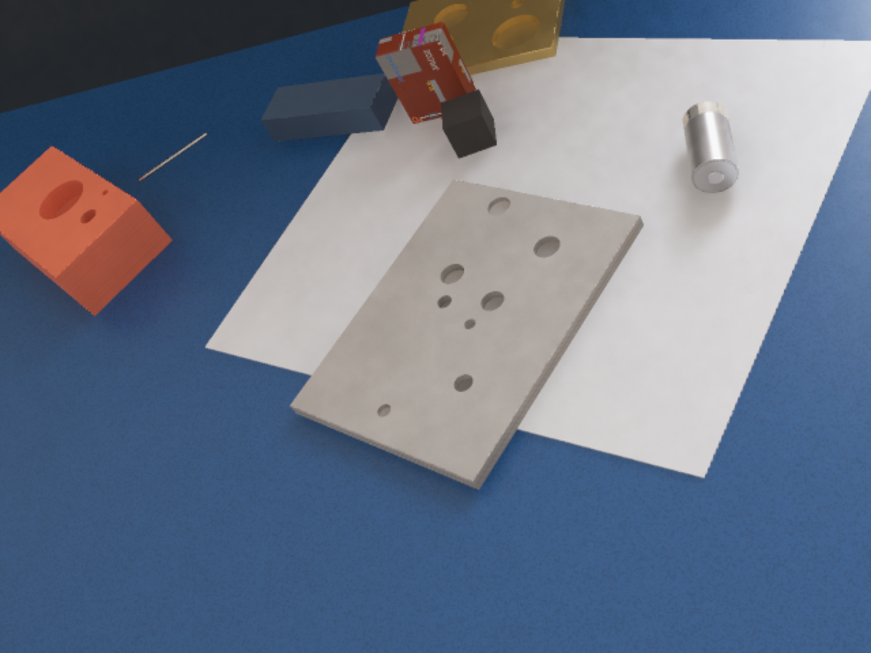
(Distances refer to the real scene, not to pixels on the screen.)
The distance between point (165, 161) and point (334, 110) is 174 mm.
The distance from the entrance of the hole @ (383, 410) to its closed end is 3 mm.
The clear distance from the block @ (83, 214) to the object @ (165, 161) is 26 mm.
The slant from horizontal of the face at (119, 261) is 90°.
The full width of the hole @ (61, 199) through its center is 40 mm.
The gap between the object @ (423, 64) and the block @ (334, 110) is 20 mm.
